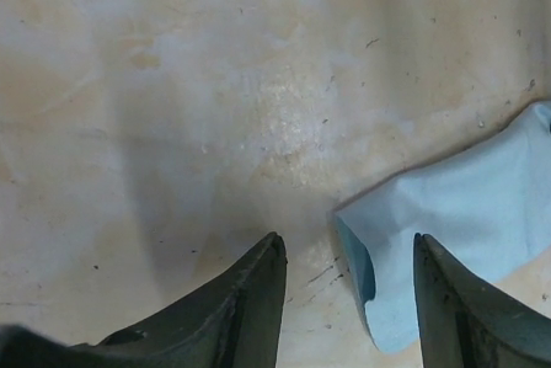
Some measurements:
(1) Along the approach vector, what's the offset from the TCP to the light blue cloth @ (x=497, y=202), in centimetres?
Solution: That'd be 4.3 centimetres.
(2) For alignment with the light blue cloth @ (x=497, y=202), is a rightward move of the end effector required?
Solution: Yes.
